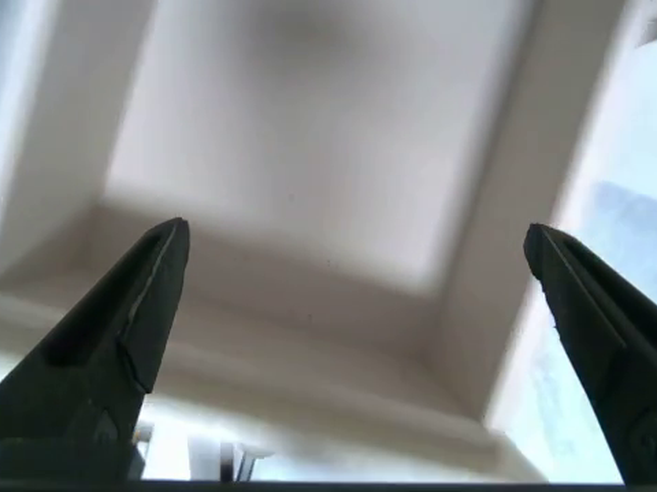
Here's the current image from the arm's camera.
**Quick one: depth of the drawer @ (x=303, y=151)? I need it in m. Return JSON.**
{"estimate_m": 0.407}

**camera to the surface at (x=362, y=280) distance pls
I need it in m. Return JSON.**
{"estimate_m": 0.423}

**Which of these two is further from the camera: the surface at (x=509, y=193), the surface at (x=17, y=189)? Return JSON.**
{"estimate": "surface at (x=509, y=193)"}

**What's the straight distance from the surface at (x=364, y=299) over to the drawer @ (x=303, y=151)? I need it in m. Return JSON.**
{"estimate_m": 0.150}

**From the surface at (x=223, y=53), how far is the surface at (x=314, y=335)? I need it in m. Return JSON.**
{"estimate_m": 0.262}

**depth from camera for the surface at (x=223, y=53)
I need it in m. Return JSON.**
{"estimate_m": 0.387}

